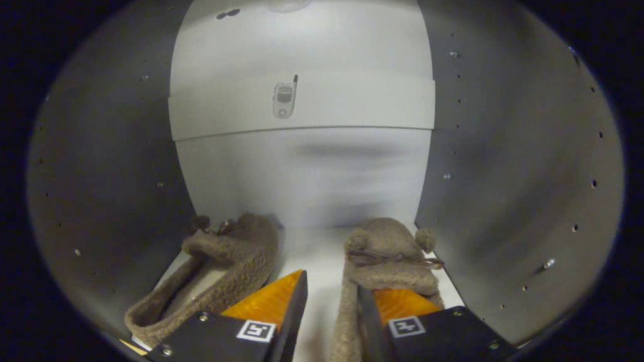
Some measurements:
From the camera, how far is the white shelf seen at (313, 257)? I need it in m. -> About 0.230 meters from the camera.
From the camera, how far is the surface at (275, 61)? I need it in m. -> About 0.193 meters from the camera.
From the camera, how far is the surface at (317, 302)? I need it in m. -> About 0.164 meters from the camera.
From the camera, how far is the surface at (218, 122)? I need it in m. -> About 0.219 meters from the camera.
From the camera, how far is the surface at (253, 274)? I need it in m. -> About 0.150 meters from the camera.
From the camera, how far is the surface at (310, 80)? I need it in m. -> About 0.202 meters from the camera.
